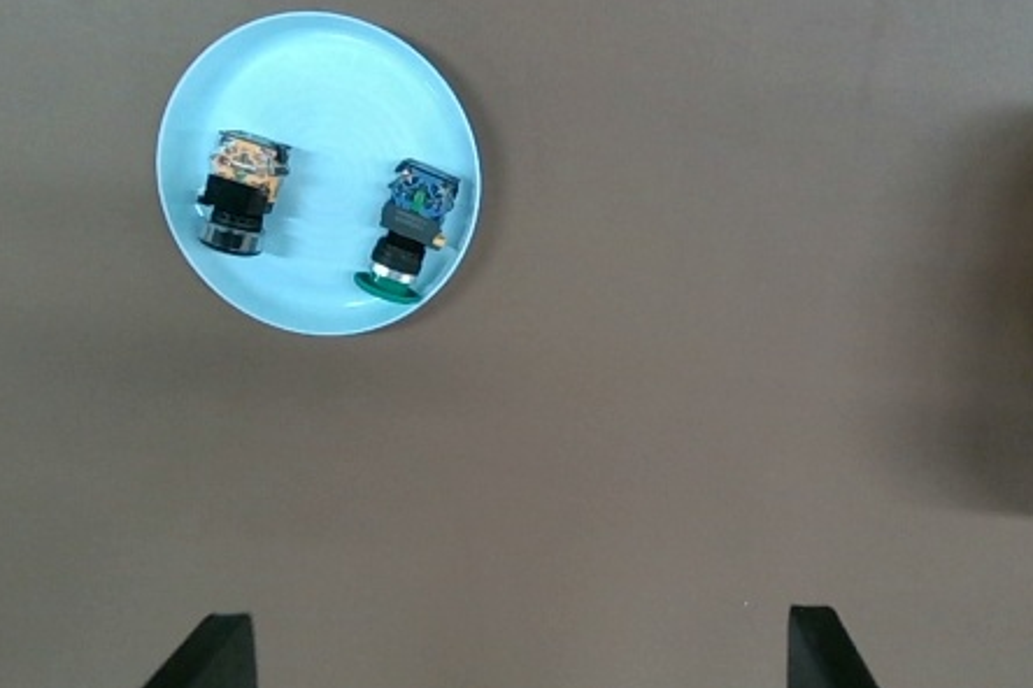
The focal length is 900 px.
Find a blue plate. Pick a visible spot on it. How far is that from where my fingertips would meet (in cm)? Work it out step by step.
Where the fingertips would meet: pixel (527, 627), depth ≈ 16.4 cm
Blue plate: pixel (326, 84), depth ≈ 51.5 cm
Forward = object depth − fingertip depth = 51.5 − 16.4 = 35.1 cm
Right of the fingertips ≈ -13.7 cm
Down from the fingertips ≈ -17.8 cm
Total distance = √(forward² + right² + down²) = √(35.1² + (-13.7)² + (-17.8)²) = 41.7 cm
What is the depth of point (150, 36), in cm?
51.1
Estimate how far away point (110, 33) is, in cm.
51.1
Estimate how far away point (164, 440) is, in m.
0.567
